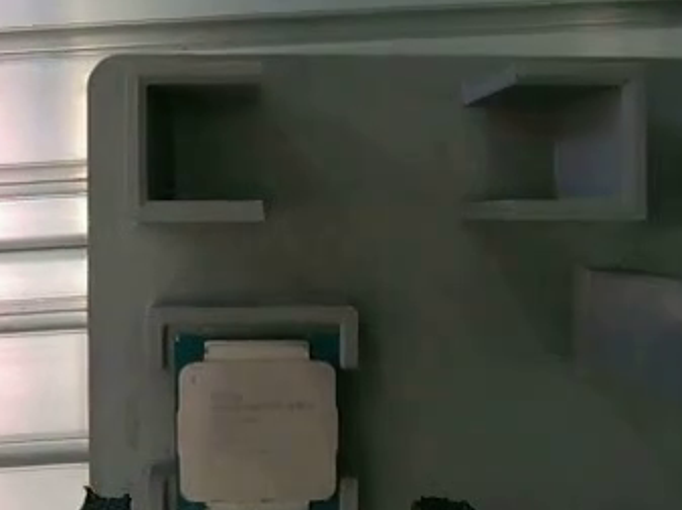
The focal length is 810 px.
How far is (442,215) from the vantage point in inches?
9.38

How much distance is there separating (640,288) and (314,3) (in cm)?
11.8

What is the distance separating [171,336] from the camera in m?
0.217

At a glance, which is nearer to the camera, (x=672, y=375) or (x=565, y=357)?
(x=672, y=375)

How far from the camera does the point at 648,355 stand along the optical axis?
0.213 meters

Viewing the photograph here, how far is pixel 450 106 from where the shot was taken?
236 millimetres

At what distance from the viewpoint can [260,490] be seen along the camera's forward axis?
21.9cm

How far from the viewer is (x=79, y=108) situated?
0.224 meters

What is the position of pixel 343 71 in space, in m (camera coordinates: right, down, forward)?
(0.000, -0.053, 0.232)

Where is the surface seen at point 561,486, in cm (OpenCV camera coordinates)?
(6.4, 6.8, 25.1)

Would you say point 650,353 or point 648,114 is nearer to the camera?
point 650,353

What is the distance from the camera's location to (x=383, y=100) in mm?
234

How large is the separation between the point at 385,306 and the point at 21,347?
0.107 metres

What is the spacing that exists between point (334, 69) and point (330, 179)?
0.032 m

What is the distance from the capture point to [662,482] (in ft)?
0.841

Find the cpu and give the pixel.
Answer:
(258, 426)

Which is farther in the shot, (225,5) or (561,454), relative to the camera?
(561,454)

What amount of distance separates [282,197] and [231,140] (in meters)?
0.022
